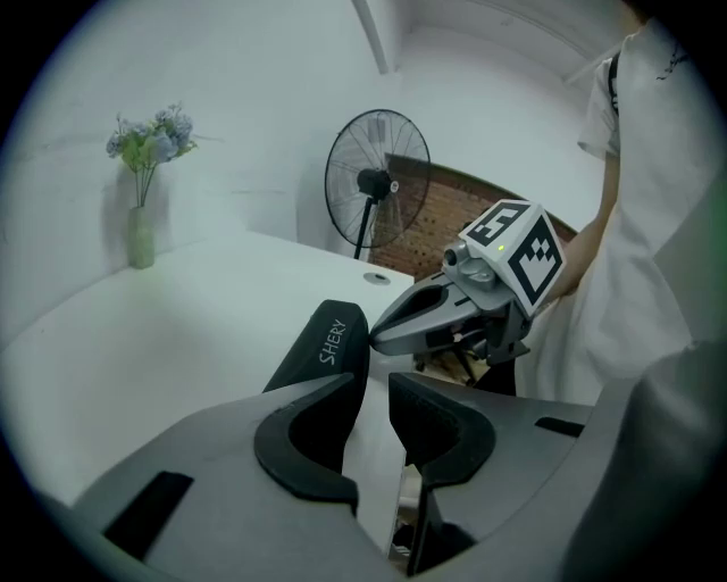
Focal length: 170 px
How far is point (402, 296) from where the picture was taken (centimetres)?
20.1
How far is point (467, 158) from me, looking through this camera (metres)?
1.184
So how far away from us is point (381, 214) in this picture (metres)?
1.053
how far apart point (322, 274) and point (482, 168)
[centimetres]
175.6
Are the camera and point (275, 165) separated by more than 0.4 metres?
Yes.
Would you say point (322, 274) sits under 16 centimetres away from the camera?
No.
